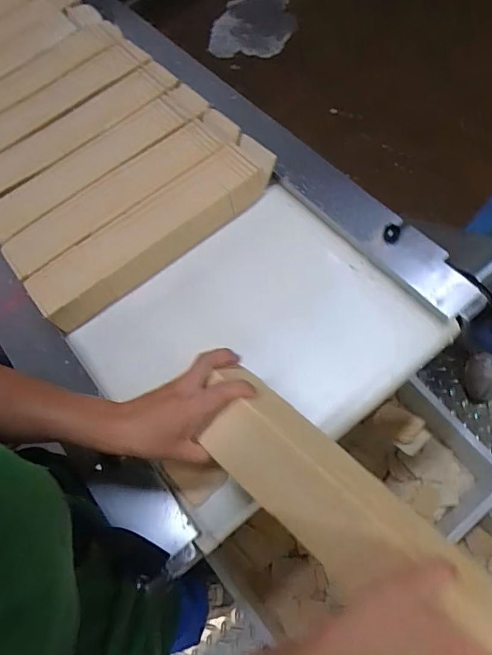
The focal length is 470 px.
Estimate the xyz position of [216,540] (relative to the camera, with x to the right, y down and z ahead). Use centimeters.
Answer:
(-3.5, 25.3, 55.1)

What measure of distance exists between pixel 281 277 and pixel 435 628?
45.8cm

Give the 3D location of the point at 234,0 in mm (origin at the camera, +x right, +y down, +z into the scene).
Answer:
(-46, -1346, 1913)

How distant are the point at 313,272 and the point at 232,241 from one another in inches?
5.19

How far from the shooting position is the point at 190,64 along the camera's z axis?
0.794m

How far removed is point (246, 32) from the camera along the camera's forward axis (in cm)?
184.3

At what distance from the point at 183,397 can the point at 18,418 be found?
15.8 centimetres

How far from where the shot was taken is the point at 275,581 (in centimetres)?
109.3

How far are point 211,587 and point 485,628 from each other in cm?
98.4

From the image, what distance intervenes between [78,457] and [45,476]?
0.843ft

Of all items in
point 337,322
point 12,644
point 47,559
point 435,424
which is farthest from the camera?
point 435,424

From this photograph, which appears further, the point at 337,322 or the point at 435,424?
the point at 435,424

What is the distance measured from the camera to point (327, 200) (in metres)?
0.690

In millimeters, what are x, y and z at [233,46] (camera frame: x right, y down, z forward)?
(-54, -1170, 1933)

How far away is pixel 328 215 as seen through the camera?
0.663 m

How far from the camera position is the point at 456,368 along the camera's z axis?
1.396 m

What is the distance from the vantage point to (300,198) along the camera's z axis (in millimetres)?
678

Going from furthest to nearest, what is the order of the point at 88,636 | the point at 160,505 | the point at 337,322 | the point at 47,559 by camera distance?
the point at 337,322 > the point at 160,505 > the point at 88,636 > the point at 47,559

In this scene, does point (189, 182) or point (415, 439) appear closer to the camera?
point (189, 182)

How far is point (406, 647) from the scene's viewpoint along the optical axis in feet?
1.159

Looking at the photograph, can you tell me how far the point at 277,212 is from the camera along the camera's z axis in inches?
26.95

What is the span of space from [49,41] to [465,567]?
3.365 ft

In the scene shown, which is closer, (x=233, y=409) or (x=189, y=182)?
(x=233, y=409)
